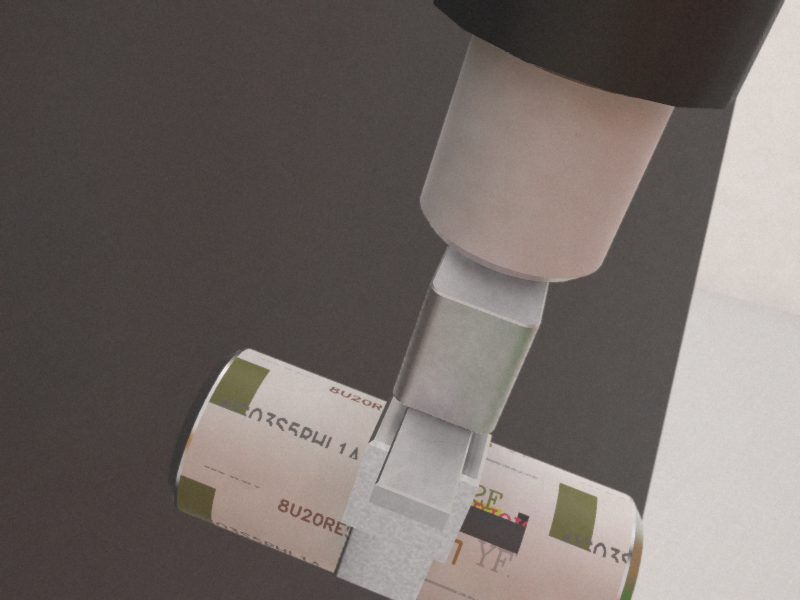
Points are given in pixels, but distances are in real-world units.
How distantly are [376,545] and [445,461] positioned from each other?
5.0 cm

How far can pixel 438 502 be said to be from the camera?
0.173 meters

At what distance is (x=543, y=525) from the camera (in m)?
0.236

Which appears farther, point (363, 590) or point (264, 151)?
point (363, 590)

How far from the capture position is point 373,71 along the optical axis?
1.278 ft

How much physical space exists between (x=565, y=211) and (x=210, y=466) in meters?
0.124

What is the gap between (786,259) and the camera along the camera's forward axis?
3.055 m

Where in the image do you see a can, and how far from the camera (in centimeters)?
[303, 463], 23.8 centimeters

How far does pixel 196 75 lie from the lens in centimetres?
31.2

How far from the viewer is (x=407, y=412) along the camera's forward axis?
0.637 feet

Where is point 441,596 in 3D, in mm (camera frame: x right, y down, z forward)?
(12, 83, 239)

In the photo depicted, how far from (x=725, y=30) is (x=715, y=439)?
2.299 metres

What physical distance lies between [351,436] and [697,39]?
0.459 feet

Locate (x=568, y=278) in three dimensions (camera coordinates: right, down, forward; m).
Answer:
(0.038, -0.005, 0.196)

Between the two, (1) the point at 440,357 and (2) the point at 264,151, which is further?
(2) the point at 264,151

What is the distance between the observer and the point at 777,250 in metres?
3.063

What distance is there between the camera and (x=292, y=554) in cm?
25.1

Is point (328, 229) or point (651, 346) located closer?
point (328, 229)
